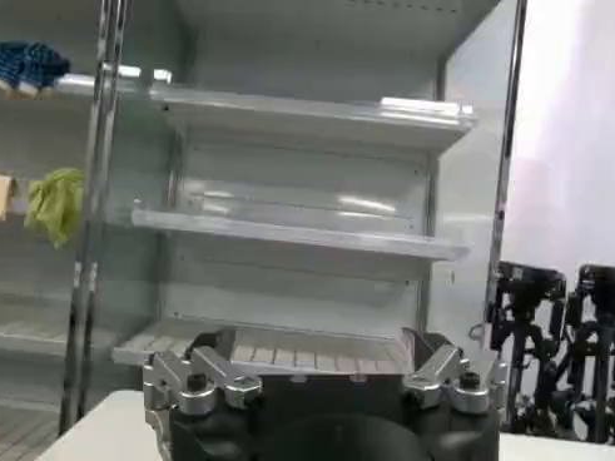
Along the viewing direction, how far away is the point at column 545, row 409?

Roughly 1106 mm.

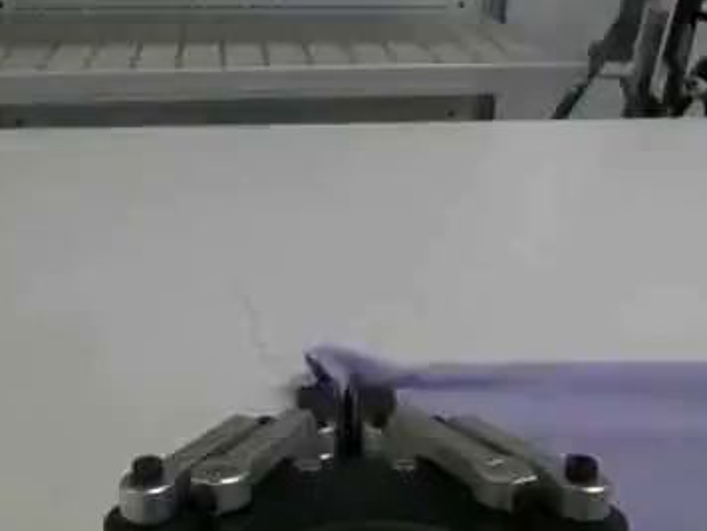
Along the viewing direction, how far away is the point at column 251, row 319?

Roughly 267 mm.

